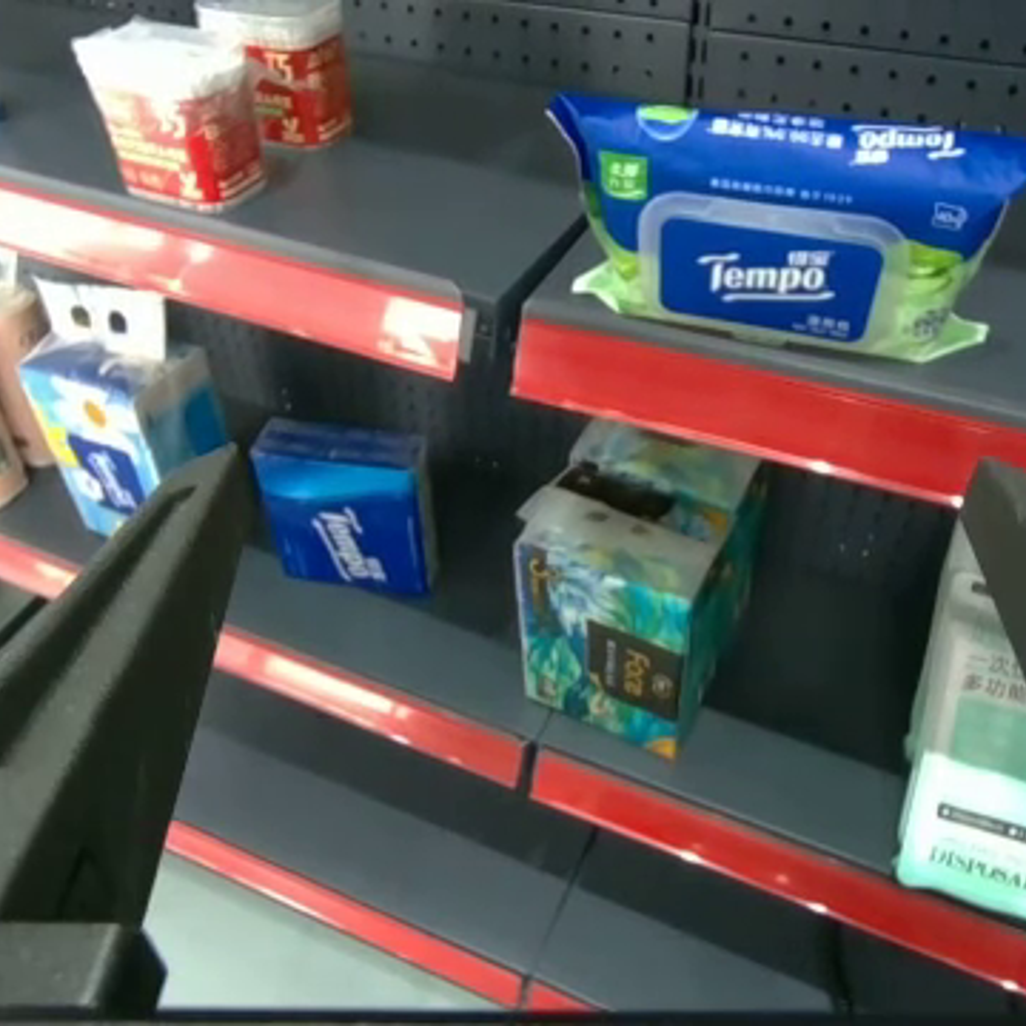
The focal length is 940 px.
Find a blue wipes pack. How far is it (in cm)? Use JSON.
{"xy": [802, 212], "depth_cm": 36.4}
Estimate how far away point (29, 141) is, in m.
0.560
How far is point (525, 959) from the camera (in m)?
0.875
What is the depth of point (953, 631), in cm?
64.9
